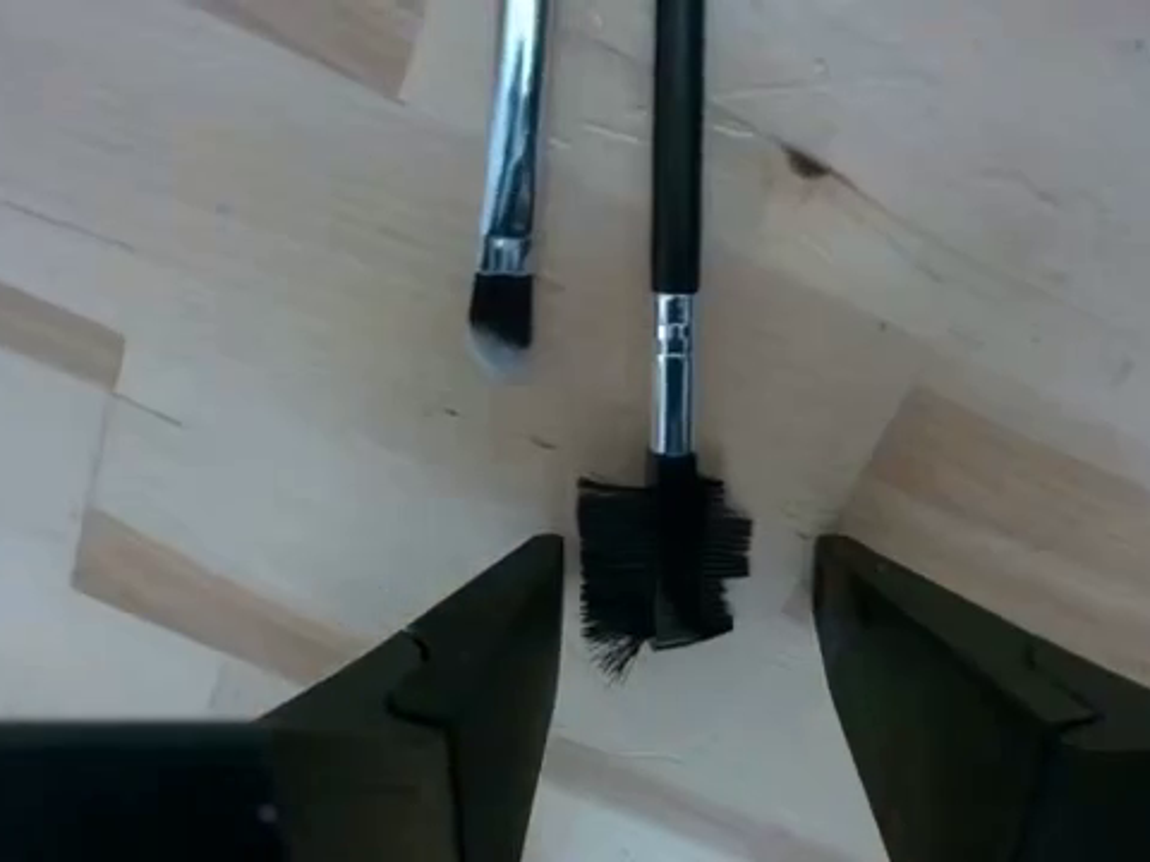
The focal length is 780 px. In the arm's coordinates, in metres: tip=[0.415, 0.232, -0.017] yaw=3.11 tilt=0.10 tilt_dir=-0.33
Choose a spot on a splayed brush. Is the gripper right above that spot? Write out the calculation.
Splayed brush: pixel (667, 482)
Going straight down, the gripper lands at: (693, 565)
Gap right in the picture ~ -0.004 m
Gap up in the picture ~ 0.016 m
Picture right, in the arm's axes = (cos(yaw), sin(yaw)) = (cos(3.11), sin(3.11)) = (-1.000, 0.032)
Picture up, in the arm's axes = (-sin(yaw), cos(yaw)) = (-0.032, -1.000)
Move = gap right * picture right + gap up * picture up = -0.004 * (-1.000, 0.032) + 0.016 * (-0.032, -1.000) = (0.003, -0.016) m
Goal = tip + move = (0.415, 0.232) + (0.003, -0.016) = (0.418, 0.216) m
Length of the move = sqrt(0.003**2 + (-0.016)**2) = 0.016 m
Lined up (within 0.02 m)? 0.016 < 0.02, so yes
